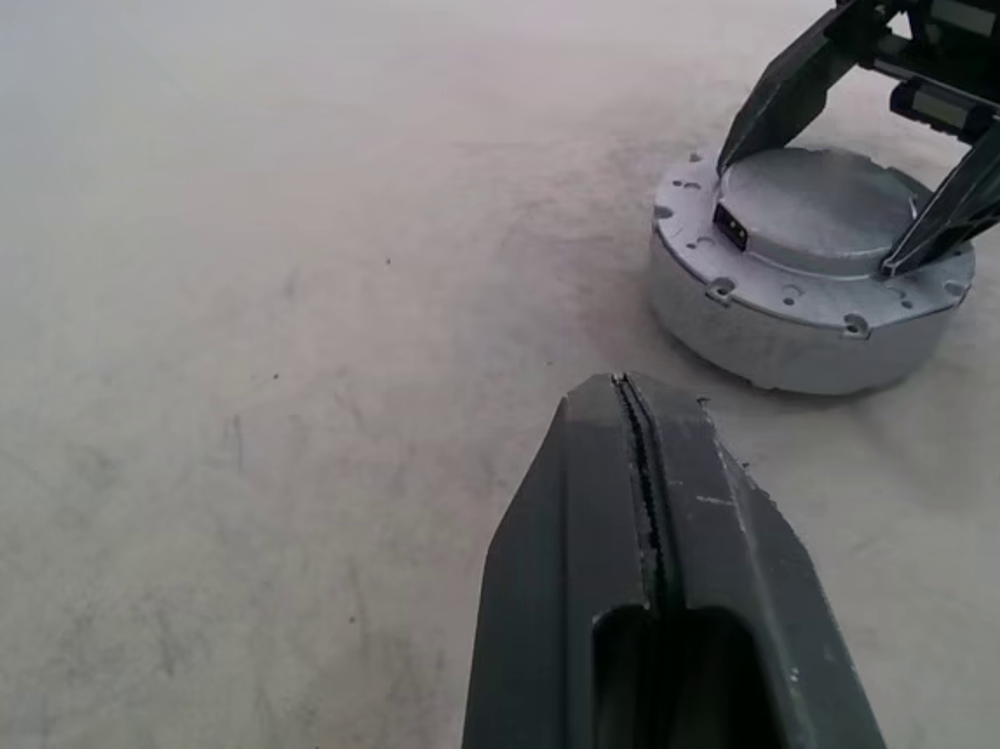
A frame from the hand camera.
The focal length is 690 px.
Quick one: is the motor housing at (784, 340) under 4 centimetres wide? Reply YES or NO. NO
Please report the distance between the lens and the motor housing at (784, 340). 18.0 centimetres or so.
